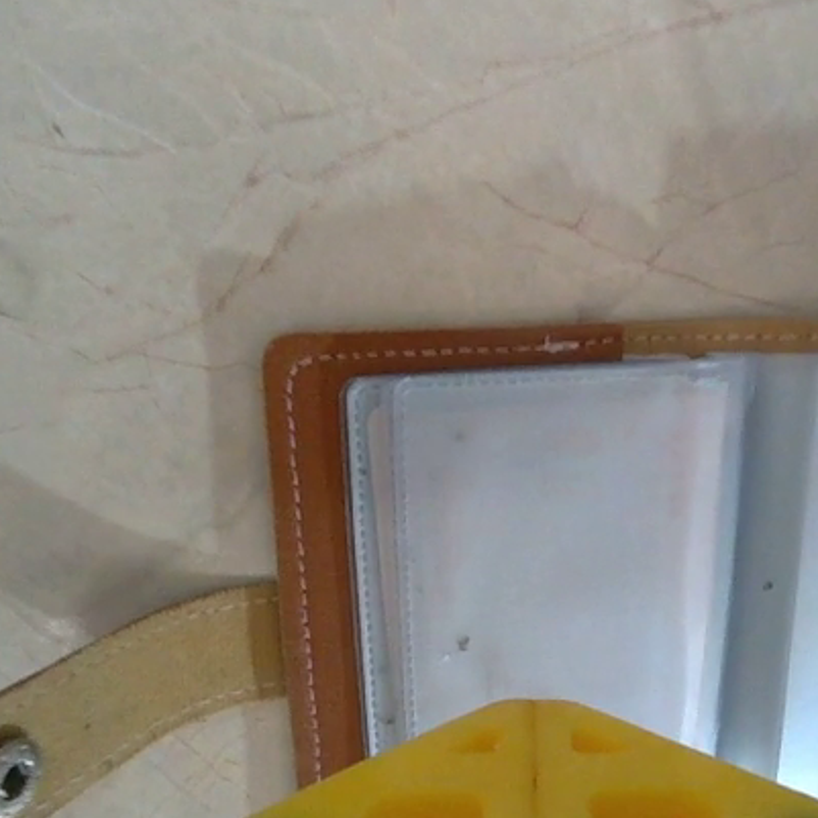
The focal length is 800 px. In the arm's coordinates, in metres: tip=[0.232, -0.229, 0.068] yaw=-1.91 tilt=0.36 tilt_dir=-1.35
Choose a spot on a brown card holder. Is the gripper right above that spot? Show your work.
Brown card holder: pixel (309, 539)
Going straight down, the gripper lands at: (456, 594)
Offset right in the picture ≈ -0.022 m
Offset up in the picture ≈ 0.010 m
Picture right, in the arm's axes = (cos(yaw), sin(yaw)) = (cos(-1.91), sin(-1.91)) = (-0.333, -0.943)
Picture up, in the arm's axes = (-sin(yaw), cos(yaw)) = (0.943, -0.333)
Move = offset right × picture right + offset up × picture up = -0.022 × (-0.333, -0.943) + 0.010 × (0.943, -0.333) = (0.017, 0.017) m
New position = tip + move = (0.232, -0.229) + (0.017, 0.017) = (0.249, -0.212) m
Distance to move = √(0.017² + 0.017²) = 0.024 m
Lined up (within 0.02 m)? 0.024 ≥ 0.02, so no
